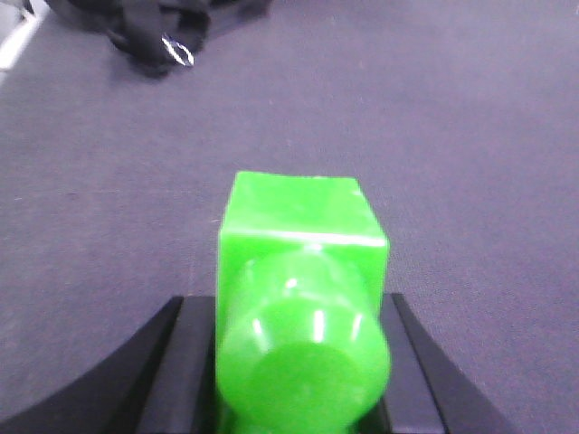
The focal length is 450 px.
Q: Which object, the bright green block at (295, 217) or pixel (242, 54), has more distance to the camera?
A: pixel (242, 54)
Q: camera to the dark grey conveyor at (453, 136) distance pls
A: 0.472 meters
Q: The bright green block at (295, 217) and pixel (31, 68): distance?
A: 0.561 meters
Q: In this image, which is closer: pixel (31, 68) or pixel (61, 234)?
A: pixel (61, 234)
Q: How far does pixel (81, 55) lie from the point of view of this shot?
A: 0.561 meters
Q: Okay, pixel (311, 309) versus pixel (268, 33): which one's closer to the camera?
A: pixel (311, 309)
